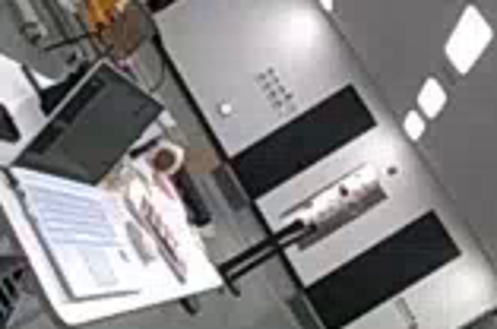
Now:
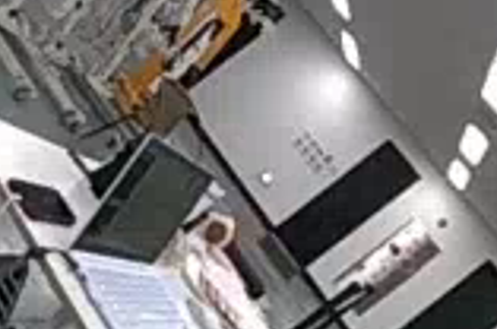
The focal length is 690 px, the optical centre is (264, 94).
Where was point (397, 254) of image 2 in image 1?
[345, 196]
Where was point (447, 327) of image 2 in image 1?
[384, 269]
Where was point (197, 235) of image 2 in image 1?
[144, 161]
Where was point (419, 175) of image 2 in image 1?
[375, 122]
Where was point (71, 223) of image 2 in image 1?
[14, 139]
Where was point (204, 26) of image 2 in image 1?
out of view
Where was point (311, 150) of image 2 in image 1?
[273, 86]
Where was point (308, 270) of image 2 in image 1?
[257, 203]
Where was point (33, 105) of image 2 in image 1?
out of view
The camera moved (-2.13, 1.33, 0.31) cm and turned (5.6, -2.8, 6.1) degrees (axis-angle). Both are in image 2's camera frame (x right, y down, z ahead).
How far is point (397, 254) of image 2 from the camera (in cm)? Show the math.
Match in image 1: (345, 196)
Lens distortion: small
With the camera's turn undone = (345, 196) rotated by (-5.6, 2.8, -6.1) degrees = (396, 256)
Shift in y = 256 − 254 = 2 px, too small to triangulate
Estimated depth ≈ 836.2 cm
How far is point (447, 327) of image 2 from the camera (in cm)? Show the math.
Match in image 1: (384, 269)
Lens distortion: small
With the camera's turn undone = (384, 269) rotated by (-5.6, 2.8, -6.1) degrees = (446, 329)
Shift in y = 329 − 327 = 2 px, too small to triangulate
Estimated depth ≈ 832.3 cm
